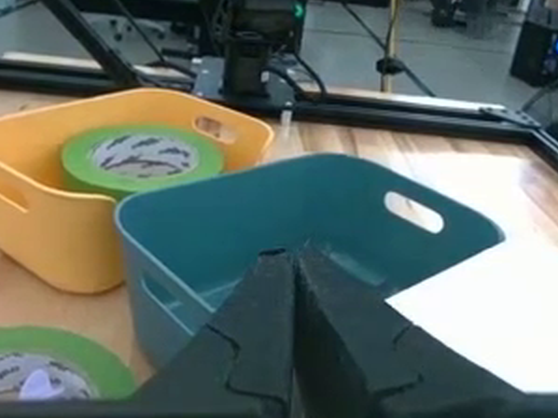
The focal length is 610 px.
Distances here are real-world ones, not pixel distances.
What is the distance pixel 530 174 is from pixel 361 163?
33.1cm

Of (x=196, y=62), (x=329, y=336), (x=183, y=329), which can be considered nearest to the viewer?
(x=329, y=336)

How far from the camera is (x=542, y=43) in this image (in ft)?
15.029

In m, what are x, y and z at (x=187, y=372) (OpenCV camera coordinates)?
(-0.009, 0.017, 0.063)

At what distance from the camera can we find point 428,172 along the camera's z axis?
64.9 centimetres

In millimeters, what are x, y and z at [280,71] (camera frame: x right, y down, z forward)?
(2, -171, 743)

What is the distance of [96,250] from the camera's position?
35.5 cm

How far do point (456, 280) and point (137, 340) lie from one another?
176 millimetres

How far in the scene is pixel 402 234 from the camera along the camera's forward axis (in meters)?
0.421

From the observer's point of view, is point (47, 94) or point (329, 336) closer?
point (329, 336)

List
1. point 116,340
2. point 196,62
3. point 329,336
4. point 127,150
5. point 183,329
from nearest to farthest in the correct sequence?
point 329,336 < point 183,329 < point 116,340 < point 127,150 < point 196,62

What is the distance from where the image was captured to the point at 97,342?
31.0 cm

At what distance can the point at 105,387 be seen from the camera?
286 millimetres

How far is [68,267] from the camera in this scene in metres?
0.362

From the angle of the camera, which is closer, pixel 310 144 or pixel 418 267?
pixel 418 267

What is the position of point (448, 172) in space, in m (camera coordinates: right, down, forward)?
(0.181, -0.040, 0.656)

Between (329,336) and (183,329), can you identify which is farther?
(183,329)

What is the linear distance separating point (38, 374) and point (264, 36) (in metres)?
0.519

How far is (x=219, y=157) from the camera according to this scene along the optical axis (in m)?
0.451

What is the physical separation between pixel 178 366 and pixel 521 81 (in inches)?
202.04

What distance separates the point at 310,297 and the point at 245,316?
12mm

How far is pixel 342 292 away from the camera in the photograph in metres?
0.085
